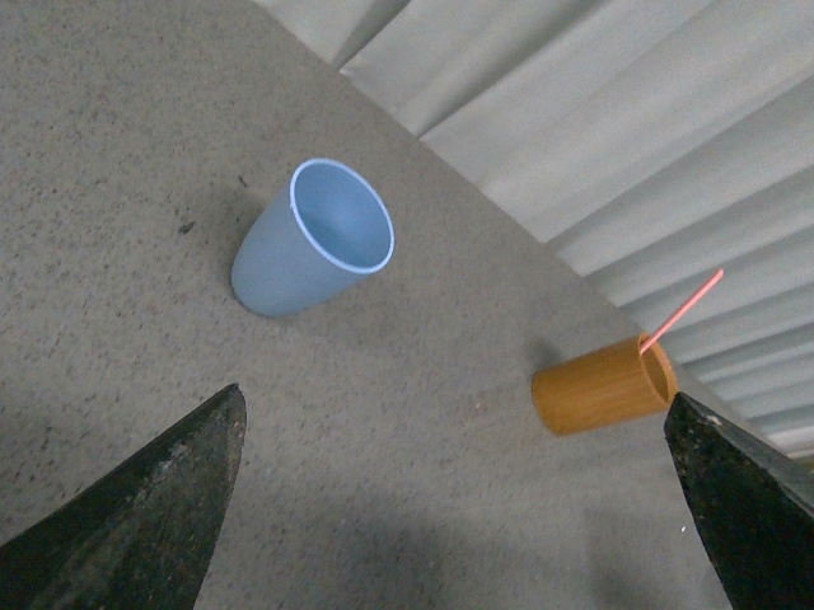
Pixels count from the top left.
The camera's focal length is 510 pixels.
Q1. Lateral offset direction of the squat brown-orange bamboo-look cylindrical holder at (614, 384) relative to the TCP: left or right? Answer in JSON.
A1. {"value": "right"}

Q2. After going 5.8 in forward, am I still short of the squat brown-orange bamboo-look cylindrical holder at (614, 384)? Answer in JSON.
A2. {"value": true}

